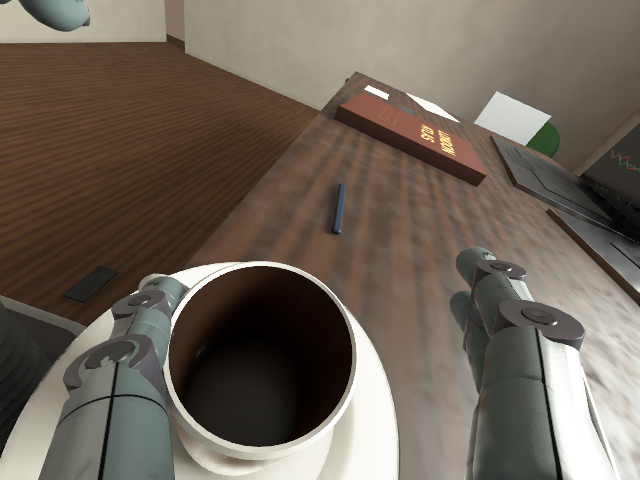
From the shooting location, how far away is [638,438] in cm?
27.0

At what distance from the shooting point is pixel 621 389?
0.32 metres

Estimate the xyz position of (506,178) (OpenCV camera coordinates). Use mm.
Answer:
(679, -224, 921)

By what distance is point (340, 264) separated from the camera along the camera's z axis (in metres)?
0.31

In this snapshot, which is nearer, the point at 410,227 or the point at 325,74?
the point at 410,227

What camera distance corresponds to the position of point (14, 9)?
6.339 ft

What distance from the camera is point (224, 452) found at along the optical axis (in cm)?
8.5

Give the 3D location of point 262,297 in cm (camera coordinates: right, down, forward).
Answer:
(-3.8, 3.8, 16.7)

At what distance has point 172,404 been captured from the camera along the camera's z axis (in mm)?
89

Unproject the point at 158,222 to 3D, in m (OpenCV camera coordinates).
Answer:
(-0.768, -0.083, 1.204)

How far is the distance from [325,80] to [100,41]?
2403mm

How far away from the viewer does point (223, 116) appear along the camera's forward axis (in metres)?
2.29

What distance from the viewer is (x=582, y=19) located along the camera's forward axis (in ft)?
8.09

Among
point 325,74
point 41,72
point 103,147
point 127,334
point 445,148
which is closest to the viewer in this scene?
point 127,334

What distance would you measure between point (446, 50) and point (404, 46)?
1.502 ft

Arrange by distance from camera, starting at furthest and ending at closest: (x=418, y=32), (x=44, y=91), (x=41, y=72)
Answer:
1. (x=418, y=32)
2. (x=41, y=72)
3. (x=44, y=91)

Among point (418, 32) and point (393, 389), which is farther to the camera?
point (418, 32)

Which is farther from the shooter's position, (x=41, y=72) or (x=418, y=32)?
(x=418, y=32)

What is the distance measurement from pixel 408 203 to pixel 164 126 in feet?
6.62

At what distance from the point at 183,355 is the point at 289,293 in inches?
2.61

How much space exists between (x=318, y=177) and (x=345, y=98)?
0.71 metres

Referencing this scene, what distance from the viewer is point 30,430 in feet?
0.43

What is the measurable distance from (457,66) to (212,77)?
9.242 feet
